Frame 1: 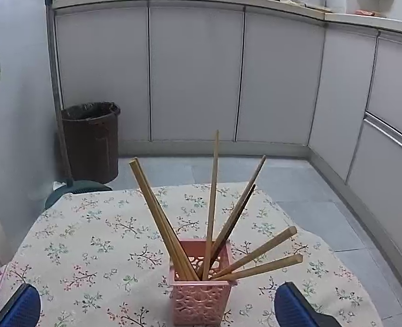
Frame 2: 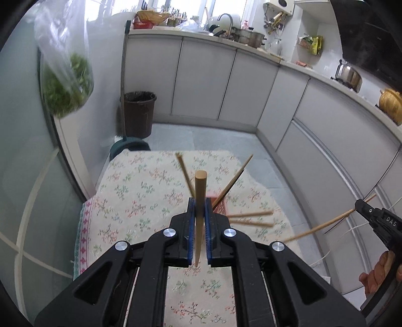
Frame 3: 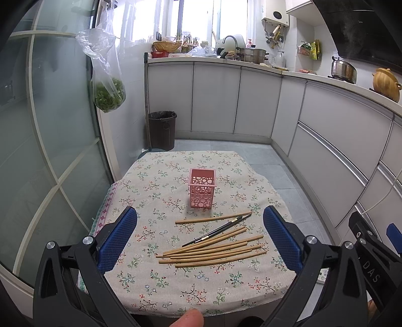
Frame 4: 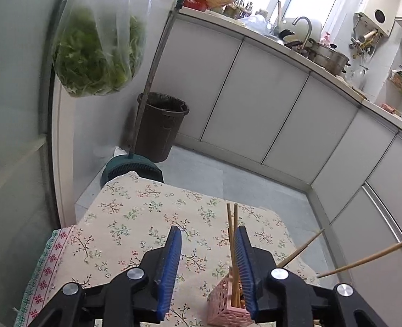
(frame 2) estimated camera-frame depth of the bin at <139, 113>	35.6 in
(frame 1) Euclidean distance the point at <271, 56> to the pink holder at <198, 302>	46.1 in
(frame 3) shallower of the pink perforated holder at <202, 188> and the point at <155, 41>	the pink perforated holder at <202, 188>
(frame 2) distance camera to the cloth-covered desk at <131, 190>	16.8 in
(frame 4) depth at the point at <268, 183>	53.3 in
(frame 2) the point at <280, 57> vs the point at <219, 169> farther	the point at <280, 57>
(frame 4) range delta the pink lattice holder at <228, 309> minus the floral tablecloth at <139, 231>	-6.8 in
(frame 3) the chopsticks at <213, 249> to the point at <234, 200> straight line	7.9 in
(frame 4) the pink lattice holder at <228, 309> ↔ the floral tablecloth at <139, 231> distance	9.6 in
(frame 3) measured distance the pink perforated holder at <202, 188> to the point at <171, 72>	44.7 in
